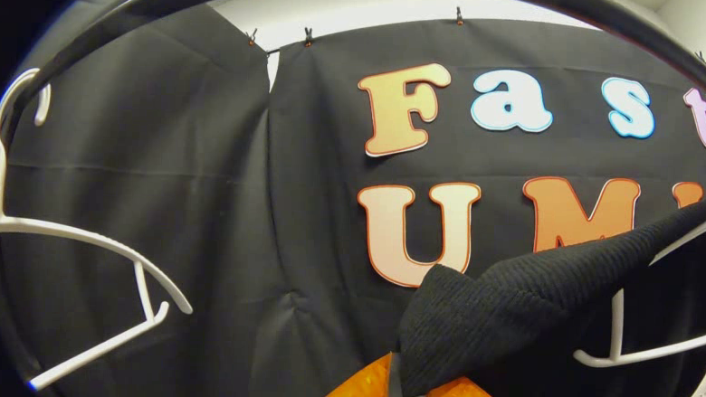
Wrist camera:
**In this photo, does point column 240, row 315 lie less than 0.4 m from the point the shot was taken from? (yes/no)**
No

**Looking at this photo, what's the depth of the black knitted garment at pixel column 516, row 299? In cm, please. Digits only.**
10.5

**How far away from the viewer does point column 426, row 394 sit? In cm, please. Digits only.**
8.6

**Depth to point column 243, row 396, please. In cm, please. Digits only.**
58.0

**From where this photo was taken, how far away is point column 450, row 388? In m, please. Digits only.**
0.088

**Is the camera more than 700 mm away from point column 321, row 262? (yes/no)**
Yes

